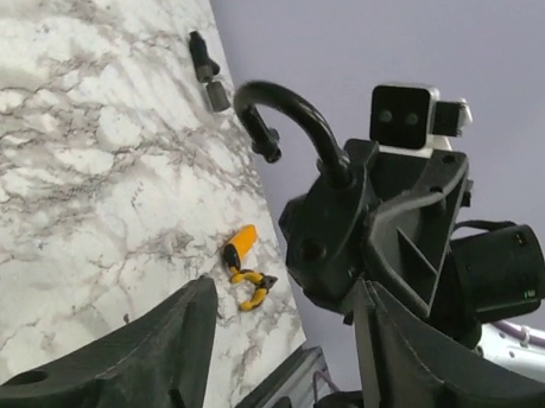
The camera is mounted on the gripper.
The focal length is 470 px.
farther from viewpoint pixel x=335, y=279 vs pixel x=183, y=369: Pixel x=335, y=279
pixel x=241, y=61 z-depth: 917 mm
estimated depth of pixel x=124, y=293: 430 mm
